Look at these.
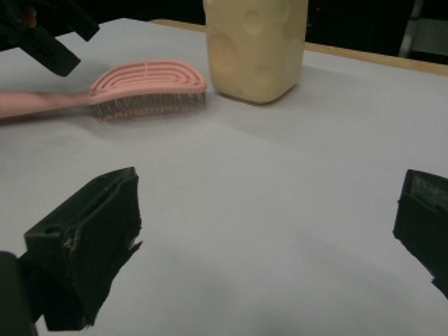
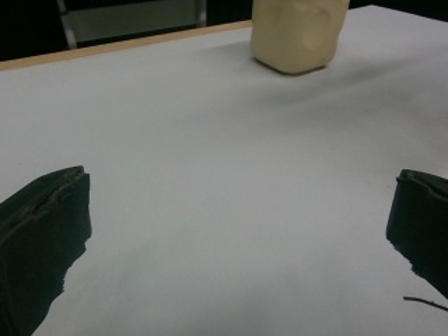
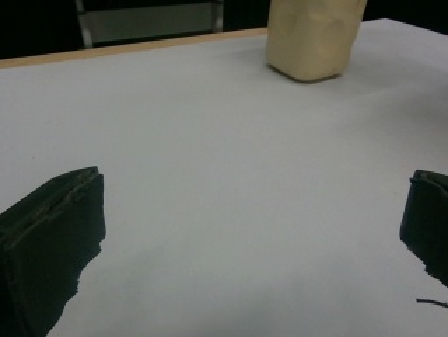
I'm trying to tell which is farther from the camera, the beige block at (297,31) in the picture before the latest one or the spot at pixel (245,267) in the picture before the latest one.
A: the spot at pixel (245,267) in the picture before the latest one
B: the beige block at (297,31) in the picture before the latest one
B
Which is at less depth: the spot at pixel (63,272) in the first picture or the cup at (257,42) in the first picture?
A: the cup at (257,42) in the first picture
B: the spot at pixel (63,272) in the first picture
B
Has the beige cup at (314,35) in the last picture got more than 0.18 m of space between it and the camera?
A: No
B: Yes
B
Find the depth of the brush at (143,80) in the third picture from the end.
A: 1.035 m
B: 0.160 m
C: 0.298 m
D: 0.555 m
C
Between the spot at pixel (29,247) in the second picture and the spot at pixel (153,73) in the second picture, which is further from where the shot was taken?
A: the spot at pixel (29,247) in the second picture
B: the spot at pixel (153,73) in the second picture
B
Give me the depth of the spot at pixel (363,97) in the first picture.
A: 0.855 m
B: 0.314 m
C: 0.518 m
B
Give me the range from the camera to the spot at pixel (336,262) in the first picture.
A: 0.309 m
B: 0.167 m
B
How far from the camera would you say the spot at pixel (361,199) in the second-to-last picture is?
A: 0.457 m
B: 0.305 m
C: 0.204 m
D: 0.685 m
C
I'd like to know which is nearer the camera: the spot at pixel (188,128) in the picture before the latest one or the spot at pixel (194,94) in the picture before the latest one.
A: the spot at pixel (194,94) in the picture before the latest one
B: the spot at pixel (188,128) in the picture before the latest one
B
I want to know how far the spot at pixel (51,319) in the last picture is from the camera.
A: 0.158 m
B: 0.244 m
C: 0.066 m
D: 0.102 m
C
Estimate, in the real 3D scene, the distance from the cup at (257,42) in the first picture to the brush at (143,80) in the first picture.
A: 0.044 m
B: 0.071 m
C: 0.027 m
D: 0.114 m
D
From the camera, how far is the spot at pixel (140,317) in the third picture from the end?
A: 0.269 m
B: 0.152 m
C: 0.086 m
B
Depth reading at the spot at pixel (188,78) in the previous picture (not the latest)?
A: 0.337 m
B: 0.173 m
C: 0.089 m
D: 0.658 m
A
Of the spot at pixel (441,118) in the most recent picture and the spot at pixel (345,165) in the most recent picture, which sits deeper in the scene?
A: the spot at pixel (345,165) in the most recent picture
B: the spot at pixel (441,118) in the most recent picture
B
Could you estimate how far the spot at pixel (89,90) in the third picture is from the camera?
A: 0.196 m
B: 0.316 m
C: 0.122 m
B
